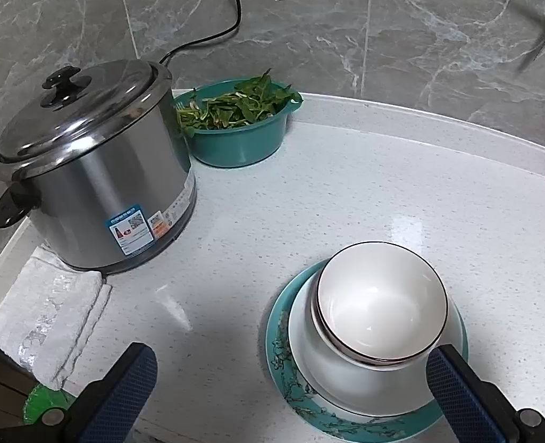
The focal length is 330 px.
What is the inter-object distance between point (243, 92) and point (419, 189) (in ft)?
1.03

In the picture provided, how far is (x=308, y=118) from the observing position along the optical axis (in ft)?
1.92

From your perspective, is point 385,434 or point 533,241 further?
point 533,241

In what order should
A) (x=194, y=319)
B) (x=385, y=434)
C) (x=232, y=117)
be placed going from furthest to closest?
(x=232, y=117) > (x=194, y=319) > (x=385, y=434)

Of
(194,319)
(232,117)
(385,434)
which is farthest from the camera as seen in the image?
(232,117)

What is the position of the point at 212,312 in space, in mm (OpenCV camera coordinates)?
(-66, 98, 340)

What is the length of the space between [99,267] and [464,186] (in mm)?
524

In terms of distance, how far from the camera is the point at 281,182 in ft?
1.52

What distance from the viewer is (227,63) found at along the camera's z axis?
575 millimetres

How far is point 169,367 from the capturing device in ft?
0.99

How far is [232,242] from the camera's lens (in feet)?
1.32

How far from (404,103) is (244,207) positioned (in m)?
0.34

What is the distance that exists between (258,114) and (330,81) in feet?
0.56

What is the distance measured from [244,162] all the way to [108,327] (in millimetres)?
296

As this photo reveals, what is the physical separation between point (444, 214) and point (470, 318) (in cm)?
15.4

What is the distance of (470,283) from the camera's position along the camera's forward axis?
1.081ft

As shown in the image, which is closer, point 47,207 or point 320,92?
point 47,207

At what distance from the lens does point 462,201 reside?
0.41 meters

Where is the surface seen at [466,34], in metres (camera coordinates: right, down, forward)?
(0.294, -0.307, 0.387)

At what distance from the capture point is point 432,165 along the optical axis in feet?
1.54

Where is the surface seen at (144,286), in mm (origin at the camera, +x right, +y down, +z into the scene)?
(-154, 75, 365)

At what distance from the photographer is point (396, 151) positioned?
0.49 m

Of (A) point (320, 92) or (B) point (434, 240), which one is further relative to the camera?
(A) point (320, 92)
